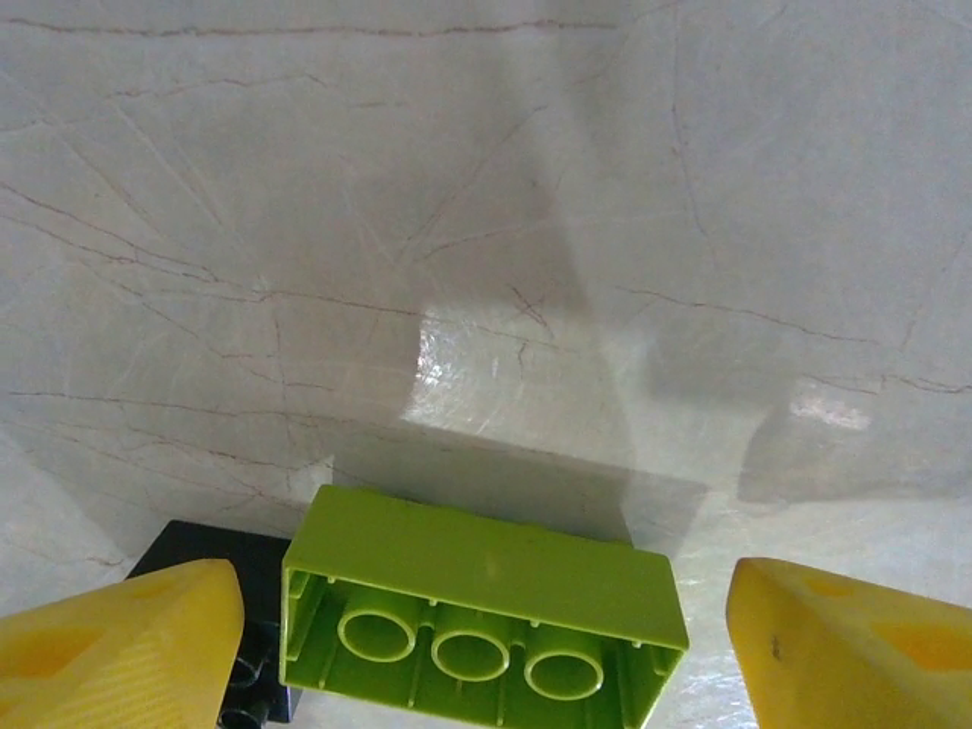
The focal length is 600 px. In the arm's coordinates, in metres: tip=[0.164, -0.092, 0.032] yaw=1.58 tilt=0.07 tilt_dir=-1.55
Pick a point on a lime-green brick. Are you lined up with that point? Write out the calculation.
Lime-green brick: at (486, 614)
Going straight down, the gripper lands at: (482, 585)
Error right in the image ≈ 0.001 m
Error up in the image ≈ -0.006 m
Image right, in the arm's axes = (cos(yaw), sin(yaw)) = (cos(1.58), sin(1.58)) = (-0.009, 1.000)
Image up, in the arm's axes = (-sin(yaw), cos(yaw)) = (-1.000, -0.009)
Move = error right · image right + error up · image up = 0.001 · (-0.009, 1.000) + (-0.006) · (-1.000, -0.009) = (0.006, 0.001) m
Target = tip + move = (0.164, -0.092) + (0.006, 0.001) = (0.170, -0.091) m
Distance to move = √(0.006² + 0.001²) = 0.006 m
Lined up (within 0.02 m)? 0.006 < 0.02, so yes
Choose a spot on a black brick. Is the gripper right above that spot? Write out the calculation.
Black brick: at (260, 608)
Going straight down, the gripper lands at: (482, 585)
Error right in the image ≈ -0.040 m
Error up in the image ≈ -0.012 m
Image right, in the arm's axes = (cos(yaw), sin(yaw)) = (cos(1.58), sin(1.58)) = (-0.009, 1.000)
Image up, in the arm's axes = (-sin(yaw), cos(yaw)) = (-1.000, -0.009)
Move = error right · image right + error up · image up = -0.040 · (-0.009, 1.000) + (-0.012) · (-1.000, -0.009) = (0.012, -0.040) m
Target = tip + move = (0.164, -0.092) + (0.012, -0.040) = (0.176, -0.132) m
Distance to move = √(0.012² + (-0.040)²) = 0.042 m
Lined up (within 0.02 m)? 0.042 ≥ 0.02, so no
